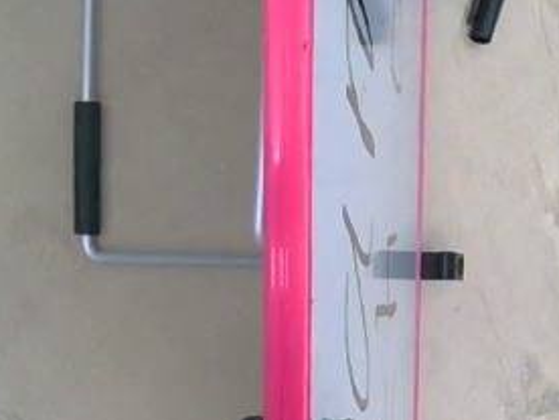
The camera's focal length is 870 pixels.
Depth reading at the surface at (x=555, y=246)? (Unit: inches) Use a full sentence.
The estimated depth of the surface at (x=555, y=246) from the camera is 18.0 inches.
The surface at (x=551, y=317) or the surface at (x=61, y=189): which one is nearer the camera? Use a full sentence.
In this photo, of the surface at (x=551, y=317) and the surface at (x=61, y=189), the one closer to the camera is the surface at (x=61, y=189).
Is the surface at (x=310, y=345) less than 3 inches away from where the picture was taken?
nope
